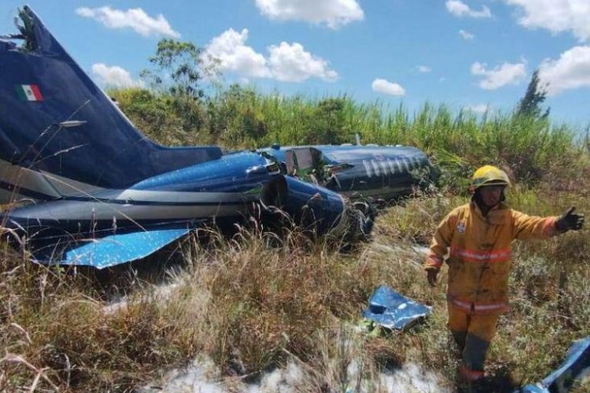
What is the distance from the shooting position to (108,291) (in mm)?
4332

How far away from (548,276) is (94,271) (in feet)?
14.1

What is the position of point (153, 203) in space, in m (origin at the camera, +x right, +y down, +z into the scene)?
(-1.42, 0.08, 5.11)

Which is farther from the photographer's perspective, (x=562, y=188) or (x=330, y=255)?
(x=562, y=188)

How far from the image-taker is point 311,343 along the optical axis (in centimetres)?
366

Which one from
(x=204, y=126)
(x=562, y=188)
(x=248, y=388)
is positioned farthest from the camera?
(x=204, y=126)

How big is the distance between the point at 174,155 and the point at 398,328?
3139 mm

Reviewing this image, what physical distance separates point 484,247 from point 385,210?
500 cm

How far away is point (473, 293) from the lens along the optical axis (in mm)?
3561

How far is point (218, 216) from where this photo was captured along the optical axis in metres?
5.63

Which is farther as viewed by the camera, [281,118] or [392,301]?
[281,118]

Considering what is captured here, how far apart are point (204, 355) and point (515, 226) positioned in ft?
7.70

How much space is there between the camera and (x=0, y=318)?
321 cm

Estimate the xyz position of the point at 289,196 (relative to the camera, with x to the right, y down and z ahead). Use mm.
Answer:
(-67, -4, 5723)

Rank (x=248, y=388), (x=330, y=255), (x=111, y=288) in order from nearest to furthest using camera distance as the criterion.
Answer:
1. (x=248, y=388)
2. (x=111, y=288)
3. (x=330, y=255)

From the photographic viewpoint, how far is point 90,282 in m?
4.13

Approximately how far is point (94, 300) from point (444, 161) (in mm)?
9996

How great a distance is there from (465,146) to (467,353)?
1074cm

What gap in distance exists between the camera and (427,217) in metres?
7.31

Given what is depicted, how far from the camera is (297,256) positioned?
473cm

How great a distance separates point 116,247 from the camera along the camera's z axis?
446 cm

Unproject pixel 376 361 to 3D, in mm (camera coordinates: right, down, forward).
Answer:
(585, 1190, 3639)
